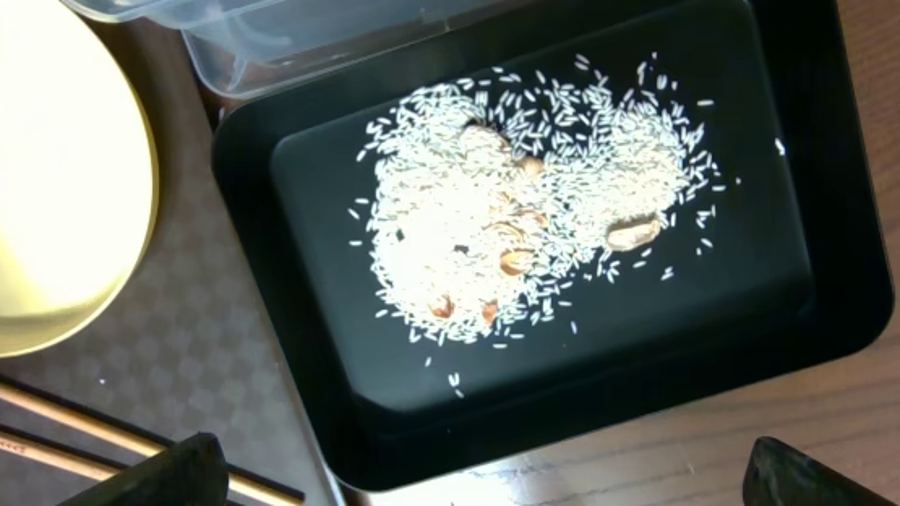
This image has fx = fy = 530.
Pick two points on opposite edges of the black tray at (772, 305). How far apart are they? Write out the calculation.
Real size ≈ 27.4 cm
Opposite edges: (266, 305), (858, 129)
Apparent size = √((858 − 266)² + (305 − 129)²) = 618 px
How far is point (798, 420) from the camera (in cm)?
28.5
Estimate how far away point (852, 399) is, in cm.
28.3
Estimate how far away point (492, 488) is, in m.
0.29
